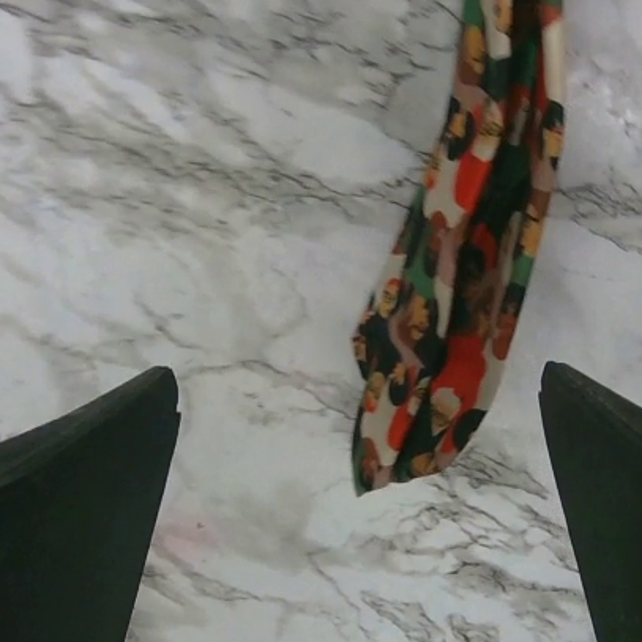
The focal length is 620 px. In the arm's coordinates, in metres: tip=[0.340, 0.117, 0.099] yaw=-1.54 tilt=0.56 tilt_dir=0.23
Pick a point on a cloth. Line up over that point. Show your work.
Cloth: at (436, 328)
Spot straight below the gripper: (391, 286)
Error right in the image: about 0.017 m
Error up in the image: about -0.004 m
Image right, in the arm's axes = (cos(yaw), sin(yaw)) = (cos(-1.54), sin(-1.54)) = (0.031, -1.000)
Image up, in the arm's axes = (-sin(yaw), cos(yaw)) = (1.000, 0.031)
Move = error right * image right + error up * image up = 0.017 * (0.031, -1.000) + (-0.004) * (1.000, 0.031) = (-0.003, -0.017) m
Goal = tip + move = (0.340, 0.117) + (-0.003, -0.017) = (0.337, 0.100) m
Distance to move = sqrt((-0.003)^2 + (-0.017)^2) = 0.017 m
Lined up already (within 0.02 m)? 0.017 < 0.02, so yes
